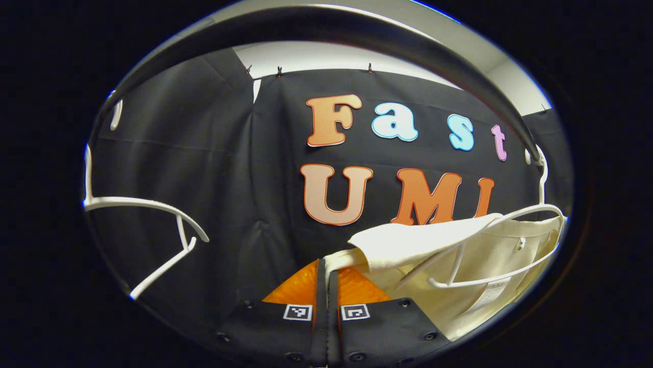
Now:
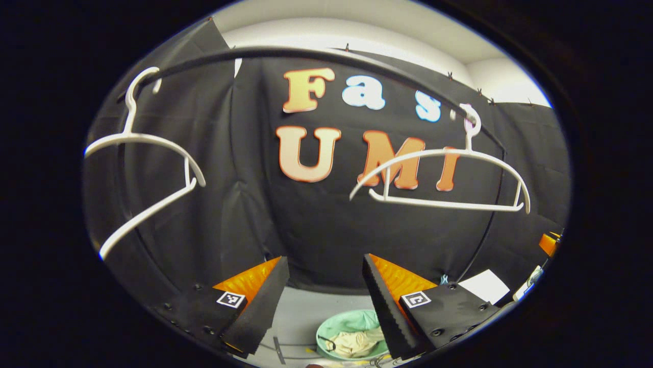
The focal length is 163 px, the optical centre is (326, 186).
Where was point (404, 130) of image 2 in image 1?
[440, 165]
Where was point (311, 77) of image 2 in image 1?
[337, 105]
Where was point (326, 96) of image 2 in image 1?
[354, 127]
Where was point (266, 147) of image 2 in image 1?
[289, 185]
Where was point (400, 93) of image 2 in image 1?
[432, 121]
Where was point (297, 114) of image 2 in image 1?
[323, 149]
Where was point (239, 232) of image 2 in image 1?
[257, 272]
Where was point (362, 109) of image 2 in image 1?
[394, 142]
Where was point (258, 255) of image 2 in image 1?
hidden
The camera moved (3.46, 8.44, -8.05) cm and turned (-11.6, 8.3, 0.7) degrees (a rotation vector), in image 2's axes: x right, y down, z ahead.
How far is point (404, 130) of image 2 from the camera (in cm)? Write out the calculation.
Match in image 1: (440, 165)
Lens distortion: too large to triangulate
Estimated depth ≈ 82.6 cm
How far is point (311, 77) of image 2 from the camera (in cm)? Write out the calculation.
Match in image 1: (337, 105)
Lens distortion: too large to triangulate
Estimated depth ≈ 78.3 cm
